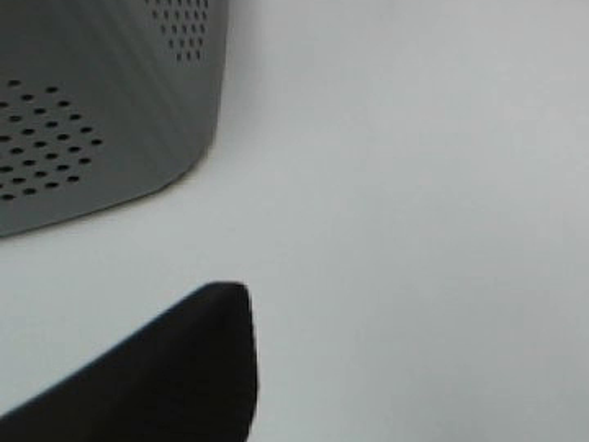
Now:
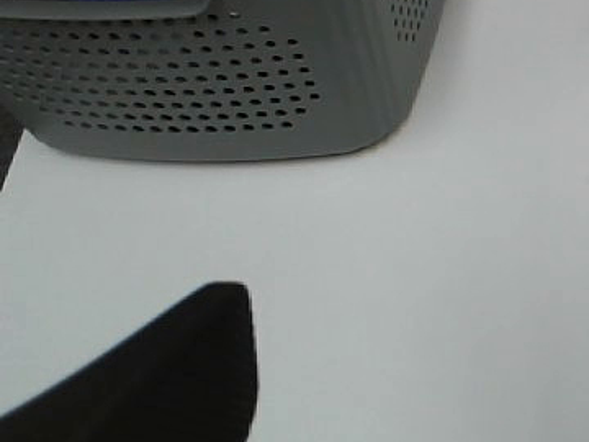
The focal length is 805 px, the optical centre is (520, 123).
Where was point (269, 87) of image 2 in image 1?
[40, 144]
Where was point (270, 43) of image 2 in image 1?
[27, 96]
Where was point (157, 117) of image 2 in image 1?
out of view
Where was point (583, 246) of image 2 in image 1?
[423, 229]
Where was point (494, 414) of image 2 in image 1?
[367, 422]
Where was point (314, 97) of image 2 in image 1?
[96, 143]
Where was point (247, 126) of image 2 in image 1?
[28, 190]
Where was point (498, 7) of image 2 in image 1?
[287, 4]
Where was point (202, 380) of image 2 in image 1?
on the gripper
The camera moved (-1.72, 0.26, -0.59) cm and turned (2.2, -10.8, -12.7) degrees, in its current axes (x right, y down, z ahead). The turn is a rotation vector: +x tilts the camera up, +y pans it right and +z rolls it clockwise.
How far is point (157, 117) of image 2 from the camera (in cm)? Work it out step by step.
Same point in image 1: out of view, so can't triangulate
Estimated depth ≈ 43.5 cm
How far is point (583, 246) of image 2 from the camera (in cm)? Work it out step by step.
Same point in image 1: (423, 229)
Lens distortion: small
With the camera's turn undone = (423, 229) rotated by (-2.2, 10.8, 12.7) degrees = (550, 252)
Shift in x = 550 - 583 = -33 px
Pixels from centre = 550 - 520 = 30 px
Depth = (focal length * move right - pixels from centre * move ahead) / shift = (805 * (-1.72) - 30 * (-0.59)) / (-33) = (-1384.6 - (-17.7)) / (-33) = -1366.9 / (-33) = 41.4 cm
